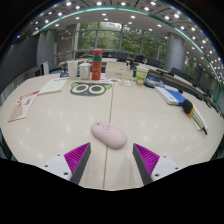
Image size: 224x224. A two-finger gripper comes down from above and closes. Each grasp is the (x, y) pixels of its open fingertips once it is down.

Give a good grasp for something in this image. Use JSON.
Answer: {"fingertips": [[93, 140], [112, 123]]}

